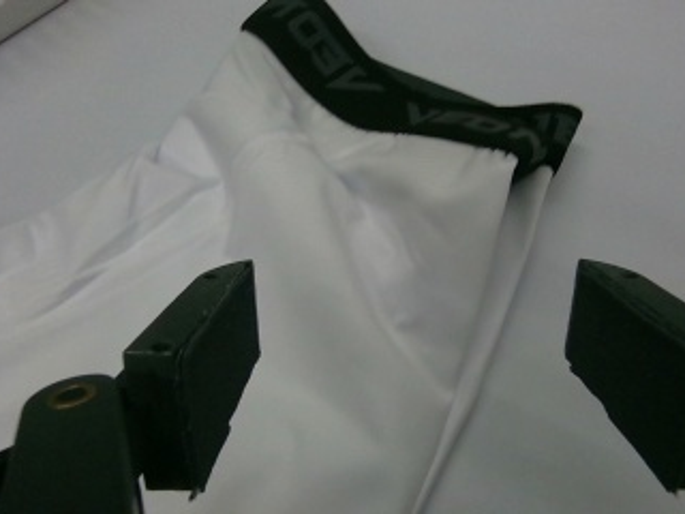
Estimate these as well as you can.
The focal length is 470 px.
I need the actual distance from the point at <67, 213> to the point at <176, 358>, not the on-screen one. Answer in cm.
About 18.1 cm apart.

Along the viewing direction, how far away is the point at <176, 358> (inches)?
Roughly 2.6 in.

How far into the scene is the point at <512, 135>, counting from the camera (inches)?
I'd estimate 6.9 in.

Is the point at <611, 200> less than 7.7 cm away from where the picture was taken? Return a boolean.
False

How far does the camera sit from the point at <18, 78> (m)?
The point at <18, 78> sits about 0.275 m away.

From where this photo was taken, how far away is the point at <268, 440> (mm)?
149 mm from the camera.

